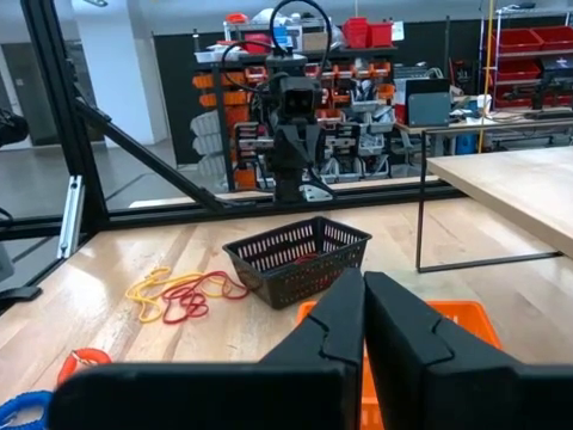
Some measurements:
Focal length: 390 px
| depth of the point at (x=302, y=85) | 0.54 meters. |
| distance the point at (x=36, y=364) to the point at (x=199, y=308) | 0.16 meters. |
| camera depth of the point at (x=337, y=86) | 2.26 meters. |
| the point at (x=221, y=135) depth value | 2.76 meters. |
